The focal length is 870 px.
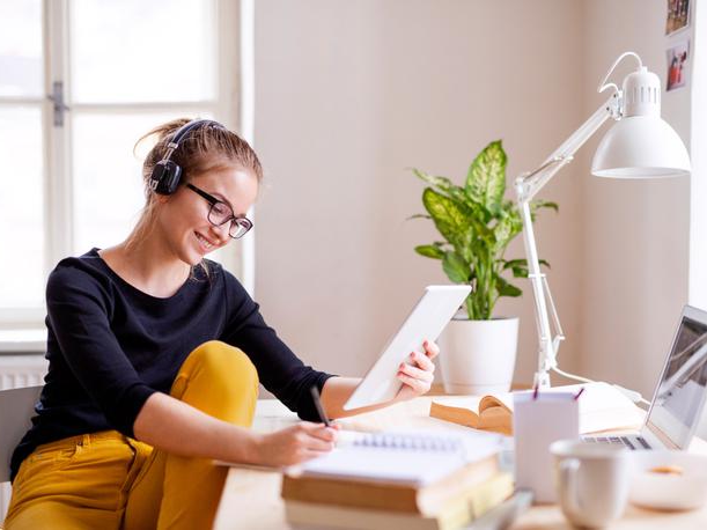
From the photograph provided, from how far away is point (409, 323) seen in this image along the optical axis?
123 centimetres

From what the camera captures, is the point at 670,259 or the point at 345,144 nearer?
the point at 670,259

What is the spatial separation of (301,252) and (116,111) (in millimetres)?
745

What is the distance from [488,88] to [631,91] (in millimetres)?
1162

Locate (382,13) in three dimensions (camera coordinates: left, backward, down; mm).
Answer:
(-82, -2469, -715)

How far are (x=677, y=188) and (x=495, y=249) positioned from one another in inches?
16.9

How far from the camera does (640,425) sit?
4.43 ft

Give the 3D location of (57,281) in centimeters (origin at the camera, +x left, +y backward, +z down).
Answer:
(47, -136, 3)

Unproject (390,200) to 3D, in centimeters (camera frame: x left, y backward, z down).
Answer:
(-11, -249, -18)

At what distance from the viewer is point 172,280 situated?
5.19ft

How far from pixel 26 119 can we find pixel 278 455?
79.0 inches

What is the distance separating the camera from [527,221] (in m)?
1.73

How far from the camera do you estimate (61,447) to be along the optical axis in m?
1.41

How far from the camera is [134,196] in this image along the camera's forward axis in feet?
8.93

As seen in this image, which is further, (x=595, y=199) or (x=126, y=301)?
(x=595, y=199)

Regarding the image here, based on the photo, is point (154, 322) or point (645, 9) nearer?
point (154, 322)

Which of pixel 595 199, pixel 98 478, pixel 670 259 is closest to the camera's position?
pixel 98 478

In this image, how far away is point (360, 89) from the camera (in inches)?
97.7

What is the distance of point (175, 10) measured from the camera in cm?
268

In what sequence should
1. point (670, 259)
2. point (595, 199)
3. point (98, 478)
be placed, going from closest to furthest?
point (98, 478) < point (670, 259) < point (595, 199)

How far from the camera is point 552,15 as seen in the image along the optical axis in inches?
96.9

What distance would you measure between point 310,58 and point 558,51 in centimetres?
70

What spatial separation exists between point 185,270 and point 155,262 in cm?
8
